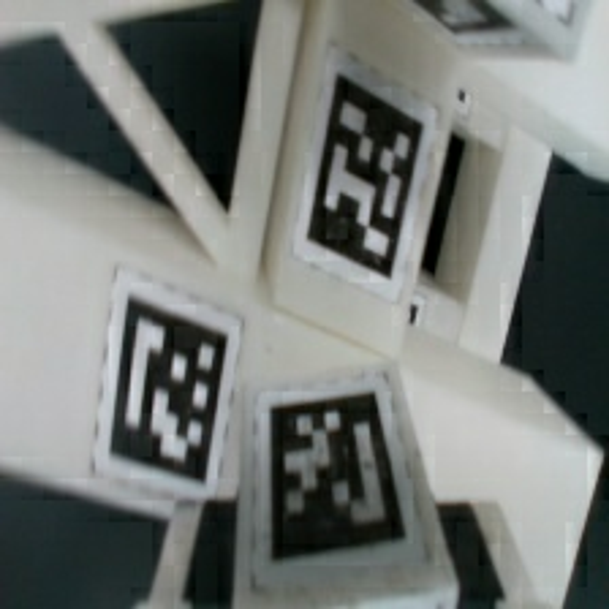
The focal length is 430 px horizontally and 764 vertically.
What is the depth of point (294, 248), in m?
0.086
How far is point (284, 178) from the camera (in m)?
0.088
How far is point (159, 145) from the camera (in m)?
0.086
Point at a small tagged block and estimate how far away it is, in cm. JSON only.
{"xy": [169, 368], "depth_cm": 8.5}
